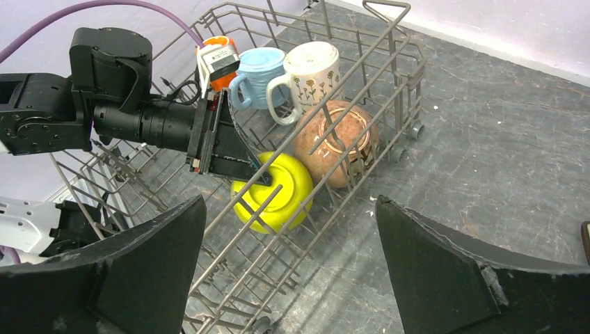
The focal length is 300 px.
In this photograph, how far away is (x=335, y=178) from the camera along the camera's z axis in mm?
414

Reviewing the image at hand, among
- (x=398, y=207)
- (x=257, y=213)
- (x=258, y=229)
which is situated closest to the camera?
(x=398, y=207)

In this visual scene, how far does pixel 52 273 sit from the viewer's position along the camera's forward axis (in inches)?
2.18

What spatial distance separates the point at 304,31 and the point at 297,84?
0.366 metres

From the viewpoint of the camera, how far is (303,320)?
412 millimetres

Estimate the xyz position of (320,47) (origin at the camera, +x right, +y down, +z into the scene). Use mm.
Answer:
(41, -186, 462)

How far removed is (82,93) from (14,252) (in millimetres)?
291

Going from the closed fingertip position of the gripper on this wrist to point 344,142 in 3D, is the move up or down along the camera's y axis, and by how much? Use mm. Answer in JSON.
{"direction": "up", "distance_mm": 50}

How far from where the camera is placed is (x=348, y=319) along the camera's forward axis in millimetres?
395

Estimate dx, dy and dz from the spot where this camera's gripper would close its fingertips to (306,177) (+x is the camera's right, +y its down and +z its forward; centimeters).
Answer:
(1.8, -0.5, 23.4)

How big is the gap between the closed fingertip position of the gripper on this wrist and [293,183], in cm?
21.7

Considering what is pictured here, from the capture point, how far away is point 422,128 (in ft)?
1.657

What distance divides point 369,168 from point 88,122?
13.56 inches

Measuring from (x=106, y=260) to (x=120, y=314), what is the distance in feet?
0.052

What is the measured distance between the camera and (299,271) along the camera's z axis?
0.449 metres

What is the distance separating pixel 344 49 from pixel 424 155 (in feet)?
1.075

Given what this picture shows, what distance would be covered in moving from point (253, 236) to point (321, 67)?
288 mm

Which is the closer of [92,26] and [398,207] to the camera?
[398,207]

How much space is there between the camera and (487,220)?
0.403 m

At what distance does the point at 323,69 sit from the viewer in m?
0.434

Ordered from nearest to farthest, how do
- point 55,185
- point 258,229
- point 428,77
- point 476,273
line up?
point 476,273 → point 258,229 → point 428,77 → point 55,185

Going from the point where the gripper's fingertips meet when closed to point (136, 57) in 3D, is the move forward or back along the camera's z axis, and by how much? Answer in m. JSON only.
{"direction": "forward", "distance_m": 0.141}

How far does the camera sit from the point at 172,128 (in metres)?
0.338

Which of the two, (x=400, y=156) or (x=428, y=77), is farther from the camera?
(x=428, y=77)

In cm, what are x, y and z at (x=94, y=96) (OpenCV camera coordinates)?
(-20.2, -7.3, 30.4)

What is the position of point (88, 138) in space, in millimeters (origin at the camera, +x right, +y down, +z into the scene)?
(-221, -32, 323)

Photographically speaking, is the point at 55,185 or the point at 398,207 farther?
the point at 55,185
